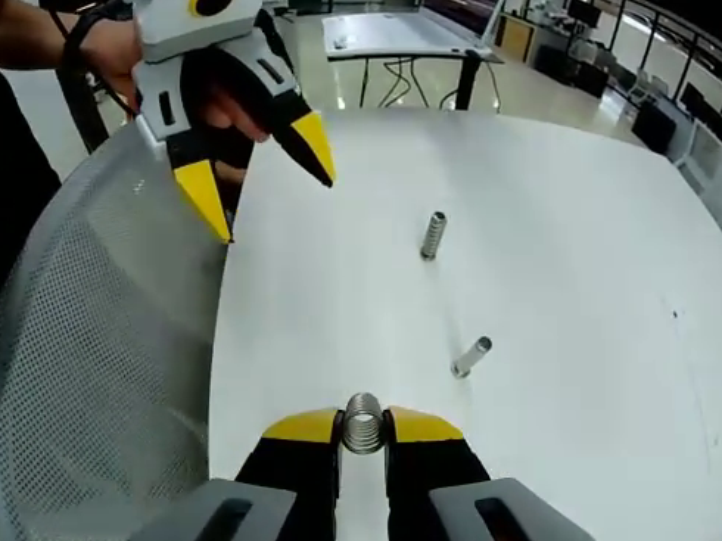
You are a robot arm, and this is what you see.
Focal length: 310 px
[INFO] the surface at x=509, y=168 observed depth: 0.428 metres.
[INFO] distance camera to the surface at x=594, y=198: 0.406 metres.
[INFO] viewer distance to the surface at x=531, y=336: 0.265 metres.
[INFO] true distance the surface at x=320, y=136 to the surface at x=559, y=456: 0.316 metres.
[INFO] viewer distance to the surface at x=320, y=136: 0.183 metres.
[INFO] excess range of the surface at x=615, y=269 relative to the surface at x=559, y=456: 0.122 metres.
